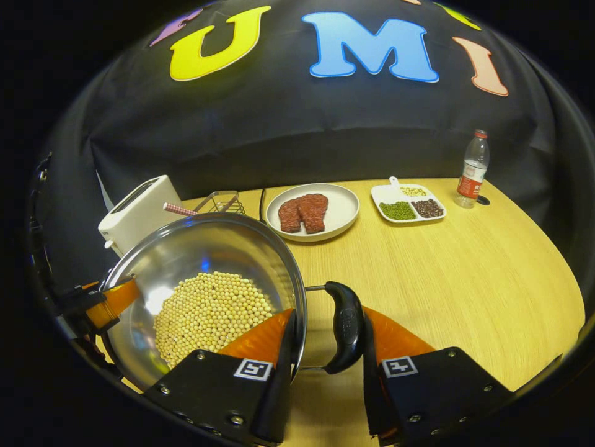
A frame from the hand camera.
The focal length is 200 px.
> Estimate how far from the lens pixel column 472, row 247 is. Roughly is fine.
The depth is 27 cm.
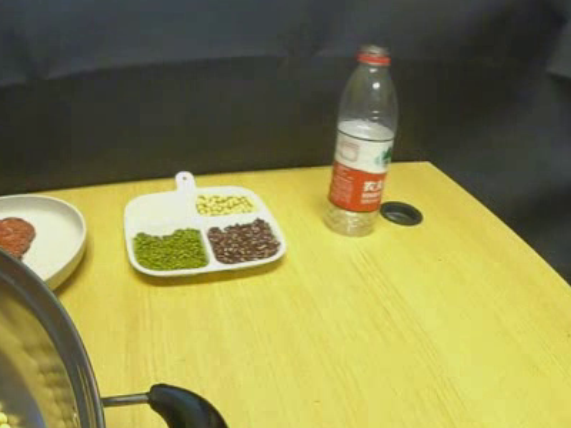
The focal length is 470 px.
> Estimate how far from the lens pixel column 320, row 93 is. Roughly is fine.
The depth is 61 cm.
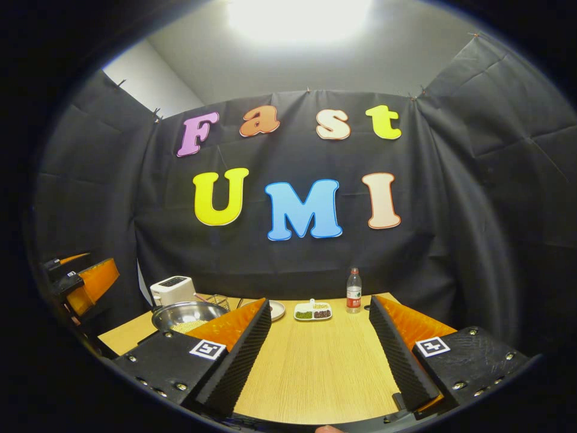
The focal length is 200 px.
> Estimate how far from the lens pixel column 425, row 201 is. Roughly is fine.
The depth is 84 cm.
